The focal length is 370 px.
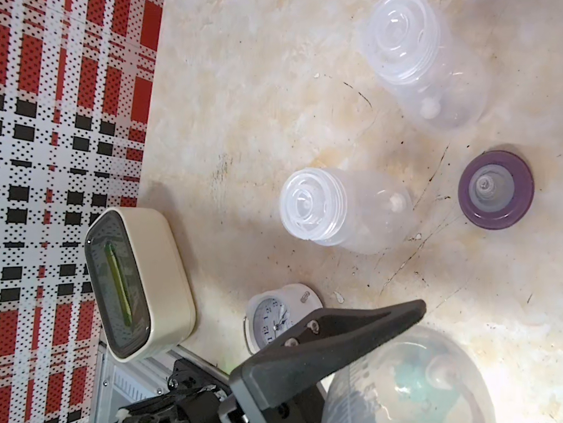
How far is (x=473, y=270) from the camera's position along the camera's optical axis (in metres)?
0.33

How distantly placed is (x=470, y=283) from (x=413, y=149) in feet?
0.47

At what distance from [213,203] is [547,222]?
435 mm

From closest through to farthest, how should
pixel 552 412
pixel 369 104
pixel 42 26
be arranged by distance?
pixel 552 412, pixel 369 104, pixel 42 26

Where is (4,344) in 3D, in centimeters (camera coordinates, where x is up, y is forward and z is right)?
(-18.7, 65.5, -39.4)

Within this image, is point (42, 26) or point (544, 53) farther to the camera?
point (42, 26)

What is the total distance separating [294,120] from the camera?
1.601ft

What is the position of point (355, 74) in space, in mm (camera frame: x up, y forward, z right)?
(144, 433, 88)

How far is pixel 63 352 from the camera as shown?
716 mm

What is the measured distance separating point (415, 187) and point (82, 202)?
0.55m

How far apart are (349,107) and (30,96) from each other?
45.8 cm

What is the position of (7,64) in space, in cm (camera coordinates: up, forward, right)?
(17.4, 61.1, -34.2)

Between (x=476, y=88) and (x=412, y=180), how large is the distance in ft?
0.34

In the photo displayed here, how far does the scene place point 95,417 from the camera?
0.76 meters

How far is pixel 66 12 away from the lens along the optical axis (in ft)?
2.12

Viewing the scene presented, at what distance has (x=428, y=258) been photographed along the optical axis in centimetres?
35.8

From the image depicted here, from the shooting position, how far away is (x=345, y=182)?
0.29 metres

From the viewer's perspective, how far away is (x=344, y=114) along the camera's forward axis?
439 mm

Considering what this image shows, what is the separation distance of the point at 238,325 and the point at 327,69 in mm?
331

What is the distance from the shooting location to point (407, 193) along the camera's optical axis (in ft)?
1.22

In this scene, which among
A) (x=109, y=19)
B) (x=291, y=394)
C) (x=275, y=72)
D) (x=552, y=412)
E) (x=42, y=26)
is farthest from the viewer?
(x=109, y=19)

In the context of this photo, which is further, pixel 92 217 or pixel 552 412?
pixel 92 217

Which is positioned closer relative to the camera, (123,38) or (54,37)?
(54,37)
